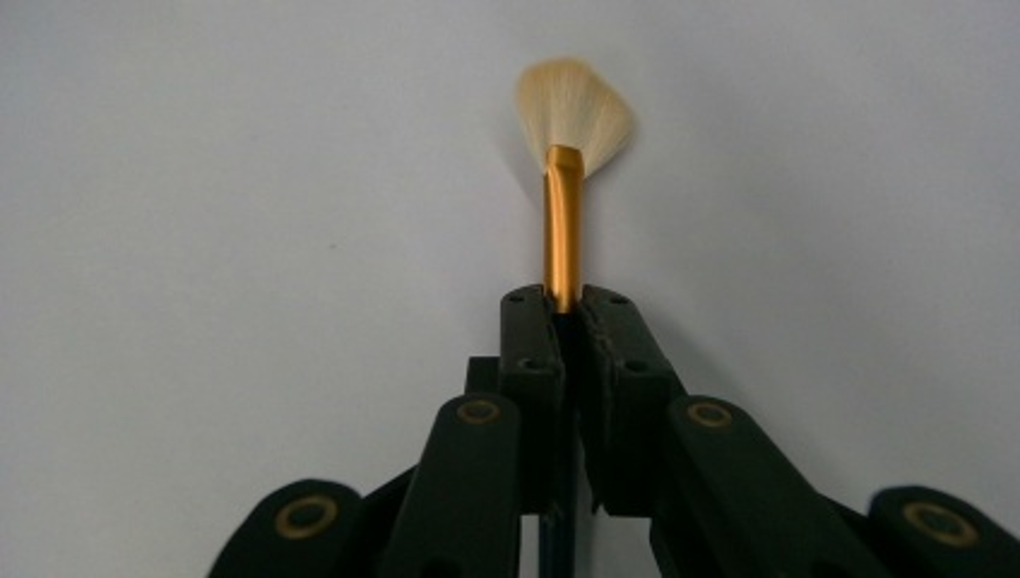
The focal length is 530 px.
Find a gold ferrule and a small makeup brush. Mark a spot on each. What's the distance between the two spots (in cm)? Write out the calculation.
Gold ferrule: at (564, 162), depth ≈ 9.6 cm
Small makeup brush: at (571, 109), depth ≈ 9.9 cm
Difference across the image ≈ 1.1 cm
Depth difference = 9.9 − 9.6 = 0.3 cm
Straight-line distance = √(difference across the image² + depth difference²) = √(1.1² + 0.3²) = 1.1 cm
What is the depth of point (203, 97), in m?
0.13
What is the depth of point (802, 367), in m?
0.11
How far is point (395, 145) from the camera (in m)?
0.12
